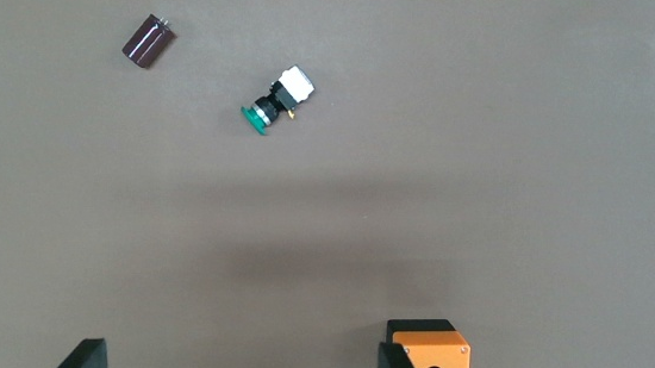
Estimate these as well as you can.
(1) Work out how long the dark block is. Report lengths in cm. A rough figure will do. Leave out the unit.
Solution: 6
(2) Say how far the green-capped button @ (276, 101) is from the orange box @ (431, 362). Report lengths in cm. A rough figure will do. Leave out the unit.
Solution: 33
